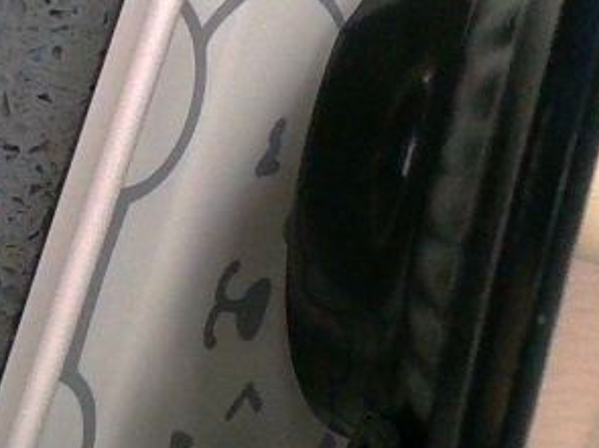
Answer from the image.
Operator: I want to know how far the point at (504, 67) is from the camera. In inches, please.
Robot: Approximately 2.9 inches.
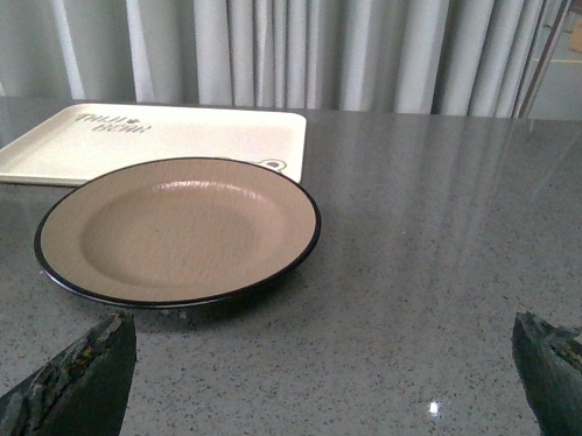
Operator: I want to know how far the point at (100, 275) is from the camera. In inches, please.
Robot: Approximately 13.0 inches.
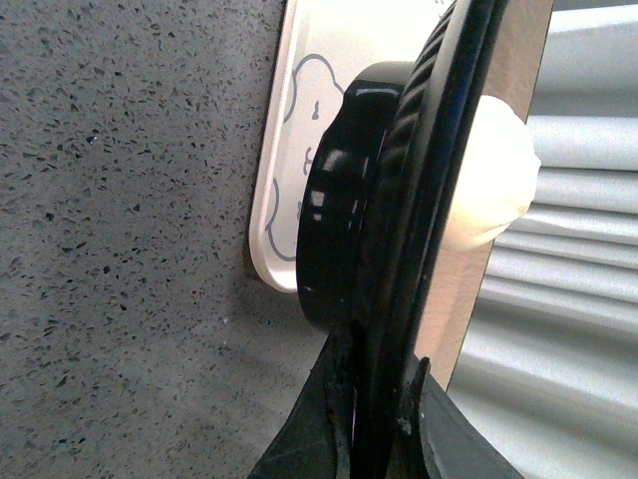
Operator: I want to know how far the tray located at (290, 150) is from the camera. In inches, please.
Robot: Approximately 7.9 inches.
